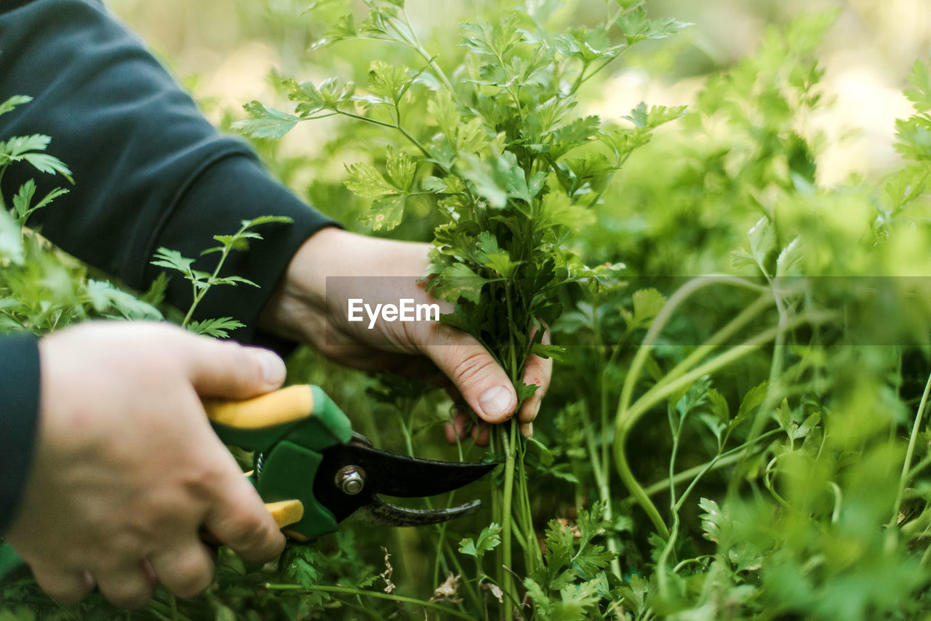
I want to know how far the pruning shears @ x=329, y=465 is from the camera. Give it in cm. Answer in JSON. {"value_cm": 28.8}
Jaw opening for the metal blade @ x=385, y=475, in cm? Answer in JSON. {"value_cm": 2.3}
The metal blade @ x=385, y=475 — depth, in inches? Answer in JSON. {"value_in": 11.7}
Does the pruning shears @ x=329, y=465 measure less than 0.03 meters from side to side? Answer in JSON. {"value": false}
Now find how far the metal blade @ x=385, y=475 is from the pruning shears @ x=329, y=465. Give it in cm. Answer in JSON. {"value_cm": 2.3}
